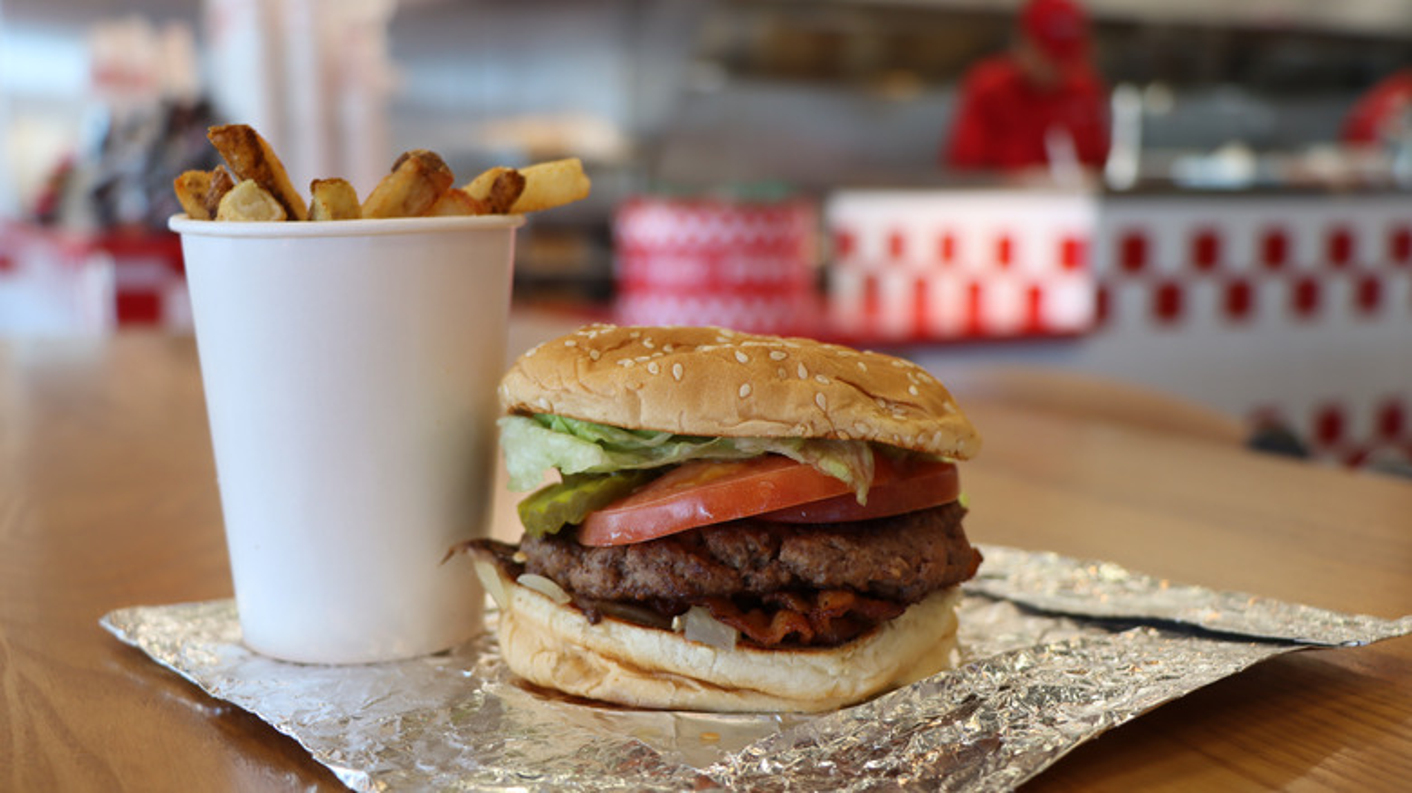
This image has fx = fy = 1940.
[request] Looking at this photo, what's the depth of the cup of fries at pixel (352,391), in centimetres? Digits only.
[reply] 45.0
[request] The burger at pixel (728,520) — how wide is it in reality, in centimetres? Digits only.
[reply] 11.7
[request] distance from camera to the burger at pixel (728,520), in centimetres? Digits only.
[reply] 45.3
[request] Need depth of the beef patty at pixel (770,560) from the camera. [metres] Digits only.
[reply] 0.456
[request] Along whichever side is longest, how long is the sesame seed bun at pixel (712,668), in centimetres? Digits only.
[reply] 10.5
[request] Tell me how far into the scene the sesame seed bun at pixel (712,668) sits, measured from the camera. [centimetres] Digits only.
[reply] 44.4
